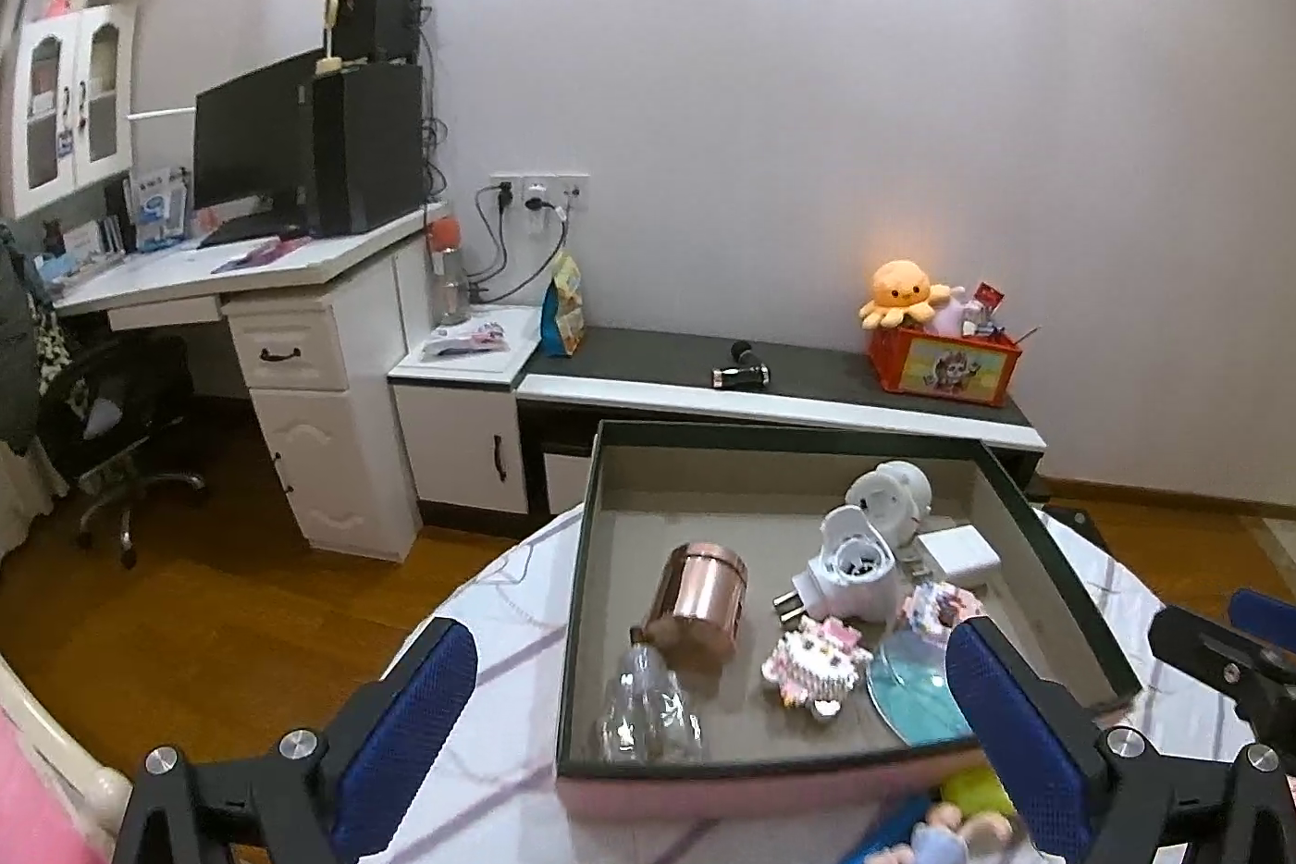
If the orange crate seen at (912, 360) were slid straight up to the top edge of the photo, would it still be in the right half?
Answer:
yes
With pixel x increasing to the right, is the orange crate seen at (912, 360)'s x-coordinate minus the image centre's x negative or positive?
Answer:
positive
